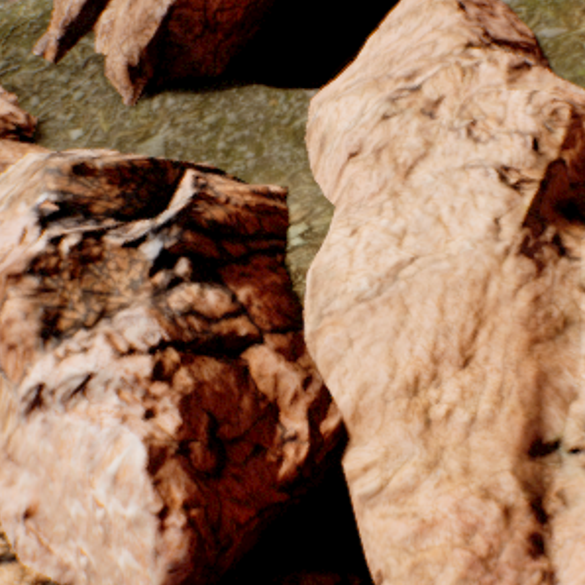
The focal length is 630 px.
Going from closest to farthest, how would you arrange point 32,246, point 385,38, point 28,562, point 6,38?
point 28,562, point 32,246, point 385,38, point 6,38

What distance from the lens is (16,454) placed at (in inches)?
709

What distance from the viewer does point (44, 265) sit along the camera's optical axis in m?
18.2

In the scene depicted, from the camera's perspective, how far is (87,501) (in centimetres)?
1577

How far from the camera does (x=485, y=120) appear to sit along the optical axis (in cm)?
1878

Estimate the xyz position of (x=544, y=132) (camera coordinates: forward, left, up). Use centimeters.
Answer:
(1767, -741, 469)

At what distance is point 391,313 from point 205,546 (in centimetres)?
741

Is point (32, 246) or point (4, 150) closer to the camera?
point (32, 246)

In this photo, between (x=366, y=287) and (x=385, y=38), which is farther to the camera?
(x=385, y=38)

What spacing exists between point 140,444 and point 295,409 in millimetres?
4290

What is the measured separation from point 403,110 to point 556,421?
11.2 meters

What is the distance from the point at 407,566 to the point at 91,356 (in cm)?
944

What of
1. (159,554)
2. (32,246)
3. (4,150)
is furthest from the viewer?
(4,150)

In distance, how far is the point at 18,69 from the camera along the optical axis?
1354 inches

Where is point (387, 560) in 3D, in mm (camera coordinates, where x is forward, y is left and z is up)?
(15217, -2338, -6363)

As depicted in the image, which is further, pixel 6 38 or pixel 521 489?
pixel 6 38

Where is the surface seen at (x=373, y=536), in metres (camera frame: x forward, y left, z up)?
(15.53, -2.05, -5.92)

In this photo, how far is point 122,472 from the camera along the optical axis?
48.1ft

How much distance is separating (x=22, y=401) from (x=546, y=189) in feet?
51.7

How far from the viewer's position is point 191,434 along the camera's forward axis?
50.5 feet

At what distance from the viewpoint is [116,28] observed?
31.9m

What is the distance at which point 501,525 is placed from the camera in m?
14.5

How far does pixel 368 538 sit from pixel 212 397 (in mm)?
5222
